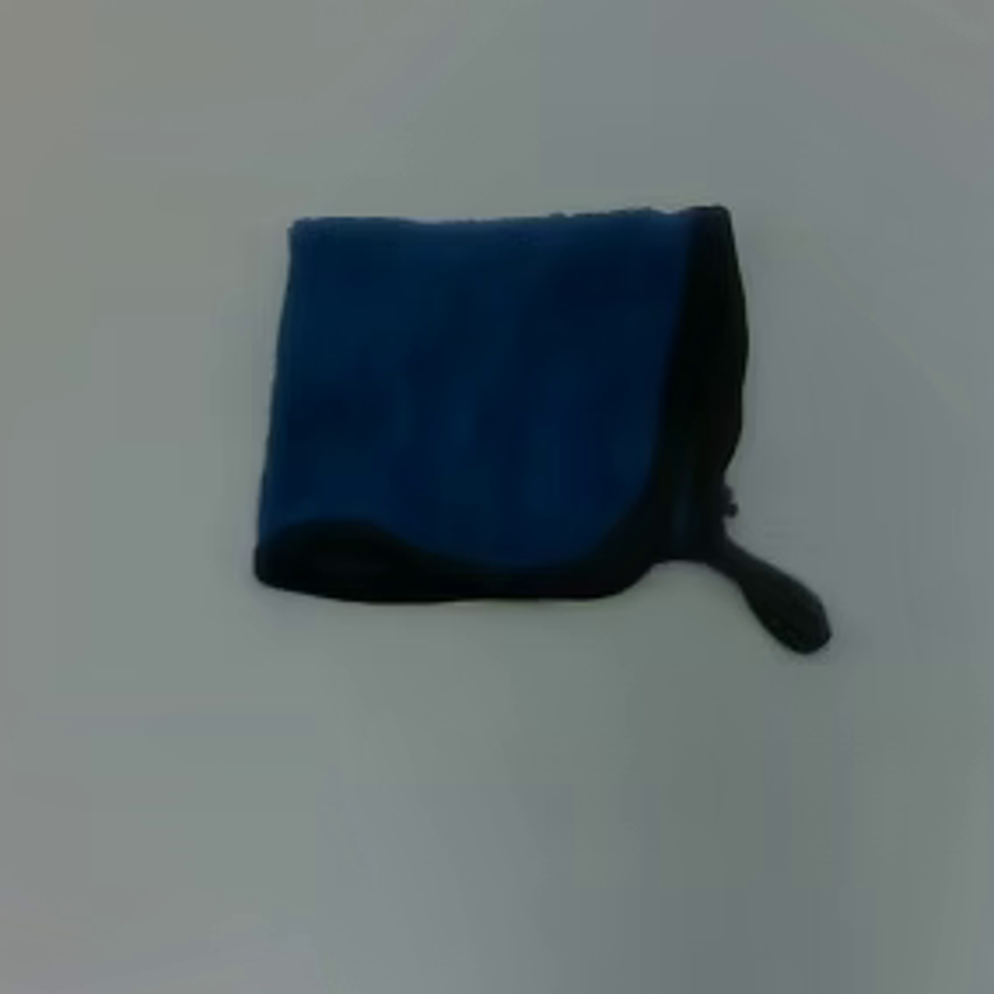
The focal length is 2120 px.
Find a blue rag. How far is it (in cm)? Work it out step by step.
Pixel: (505, 418)
Edges: (278, 374), (741, 427)
Span in the image = √((741 - 278)² + (427 - 374)²) = 466 px
Physical span ≈ 12.4 cm
Distance from the camera = focal length × physical span / span in the image = 2120 × 12.4 / 466 = 56.4 cm
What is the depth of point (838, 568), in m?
0.56
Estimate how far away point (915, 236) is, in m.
0.60
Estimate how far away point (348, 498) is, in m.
0.55
